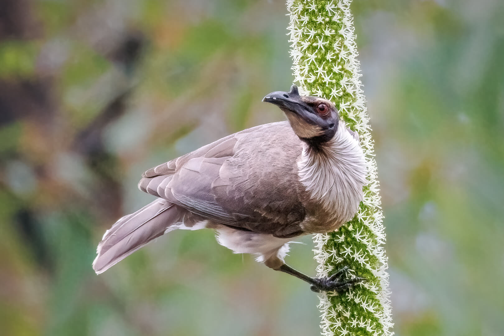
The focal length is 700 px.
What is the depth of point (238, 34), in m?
0.806
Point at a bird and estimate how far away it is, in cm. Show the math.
Location: (256, 189)
Edges: (99, 244), (365, 157)
Size in pixels = sqrt((365 - 99)**2 + (244 - 157)**2) = 280 px
Real size ~ 24.0 cm
Depth = focal length * real size / size in pixels = 700 * 24.0 / 280 = 60.0 cm
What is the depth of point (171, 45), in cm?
85.2
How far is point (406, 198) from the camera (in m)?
0.738
